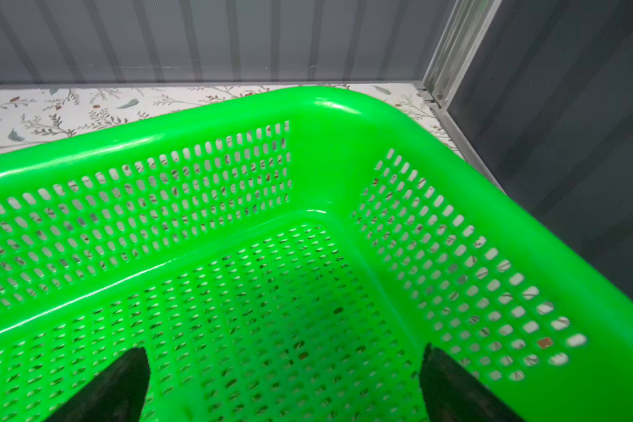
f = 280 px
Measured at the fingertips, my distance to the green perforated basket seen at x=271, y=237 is 15 centimetres.
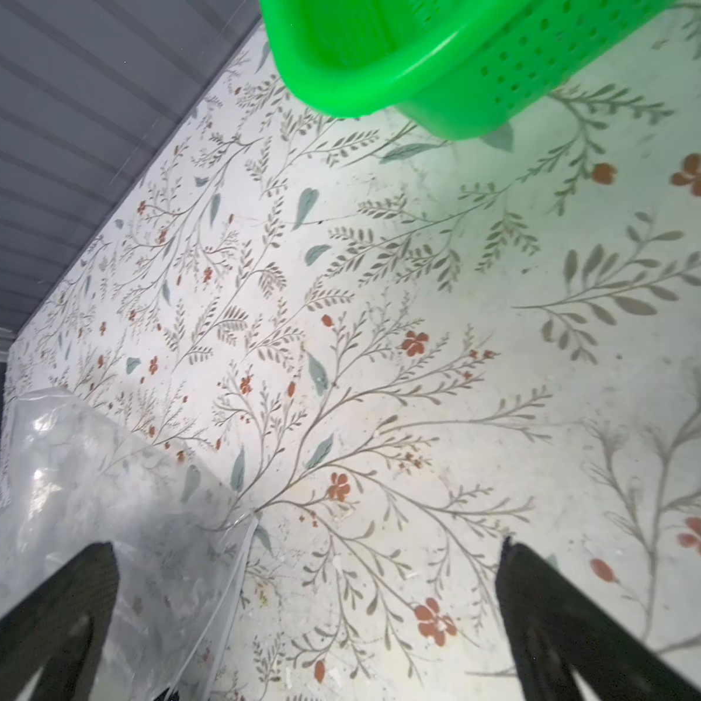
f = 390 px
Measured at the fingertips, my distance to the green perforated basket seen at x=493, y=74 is 18 centimetres.
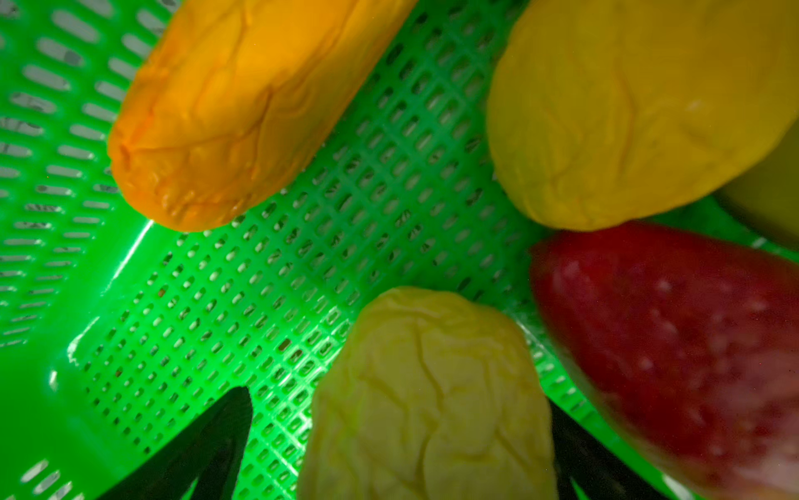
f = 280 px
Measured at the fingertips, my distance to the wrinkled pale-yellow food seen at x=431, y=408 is 3 centimetres.
